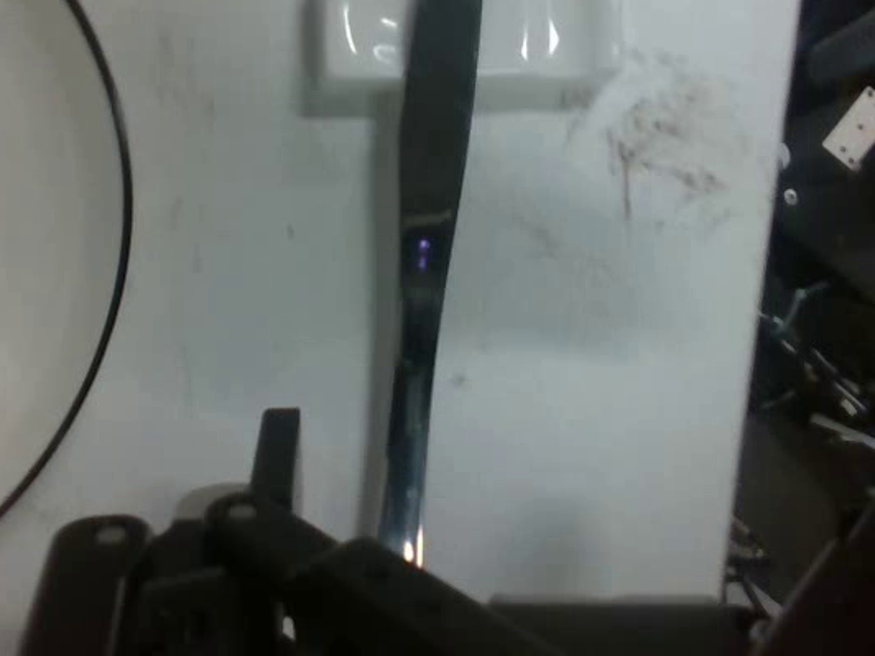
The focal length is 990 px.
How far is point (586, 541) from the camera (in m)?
0.250
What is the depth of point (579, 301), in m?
0.253
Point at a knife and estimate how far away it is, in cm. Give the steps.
Pixel: (444, 40)
Edge pixels: (400, 210), (455, 216)
Size in pixels = sqrt((455 - 400)**2 + (216 - 210)**2) = 55 px
True size ~ 1.4 cm
Depth = focal length * true size / size in pixels = 990 * 1.4 / 55 = 25.2 cm
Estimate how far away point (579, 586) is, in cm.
25.0
